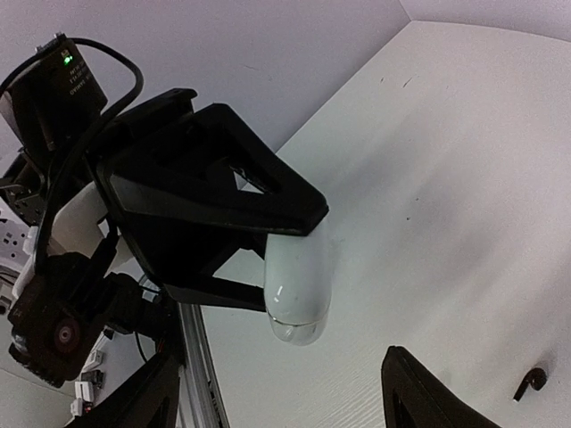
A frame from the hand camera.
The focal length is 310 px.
Question: How much distance lies between the case seen at column 297, row 283 and the spot at column 346, row 24, point to point? [m] A rough figure will do.
Answer: Approximately 0.62 m.

Question: If I'm looking through this camera, how far away is the spot at column 217, row 385? [m] A rough figure will do.
Answer: Roughly 0.38 m from the viewpoint.

Question: Guess how far the case seen at column 297, row 283 is from the lens. [m] A rough figure will do.
Answer: Roughly 0.09 m from the viewpoint.

